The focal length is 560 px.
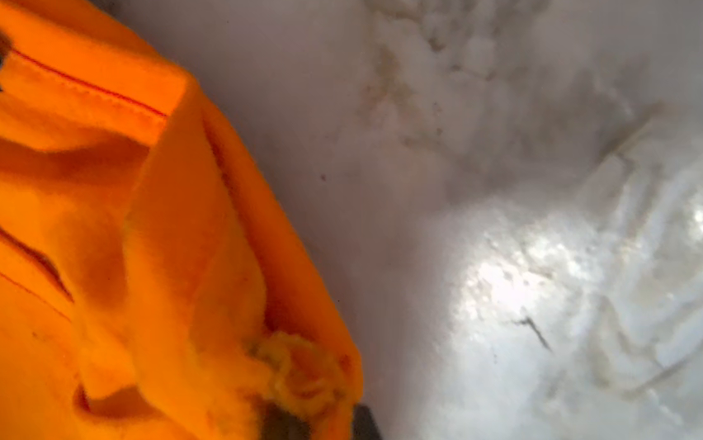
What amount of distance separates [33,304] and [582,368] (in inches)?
5.47

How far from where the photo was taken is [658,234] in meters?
0.107

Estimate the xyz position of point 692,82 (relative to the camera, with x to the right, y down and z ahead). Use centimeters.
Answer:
(5.6, -2.2, 9.3)

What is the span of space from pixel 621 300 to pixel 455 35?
0.059 m

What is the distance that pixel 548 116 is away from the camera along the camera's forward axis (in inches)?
4.07

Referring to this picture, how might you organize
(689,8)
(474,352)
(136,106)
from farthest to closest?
1. (474,352)
2. (136,106)
3. (689,8)

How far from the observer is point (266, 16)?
0.113 m

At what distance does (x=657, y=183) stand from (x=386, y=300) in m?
0.063

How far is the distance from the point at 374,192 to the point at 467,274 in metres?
0.026

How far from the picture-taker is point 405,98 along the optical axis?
11.1 cm

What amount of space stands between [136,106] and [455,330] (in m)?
0.084

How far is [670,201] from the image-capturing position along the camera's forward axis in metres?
0.103

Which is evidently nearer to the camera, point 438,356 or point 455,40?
point 455,40

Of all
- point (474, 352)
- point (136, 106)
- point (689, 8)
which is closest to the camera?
point (689, 8)

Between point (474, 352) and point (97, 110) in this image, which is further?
point (474, 352)

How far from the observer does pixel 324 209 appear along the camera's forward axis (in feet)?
0.431

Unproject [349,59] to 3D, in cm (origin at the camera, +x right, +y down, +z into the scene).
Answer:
(-0.1, -3.1, 11.1)

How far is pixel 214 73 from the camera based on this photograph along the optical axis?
125 mm

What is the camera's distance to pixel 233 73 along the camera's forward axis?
0.122m

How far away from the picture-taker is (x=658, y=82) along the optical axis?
94mm

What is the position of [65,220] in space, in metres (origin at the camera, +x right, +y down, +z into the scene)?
(-0.064, 0.000, 0.122)

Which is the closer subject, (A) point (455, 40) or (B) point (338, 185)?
(A) point (455, 40)

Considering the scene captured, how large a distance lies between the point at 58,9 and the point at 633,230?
0.117m
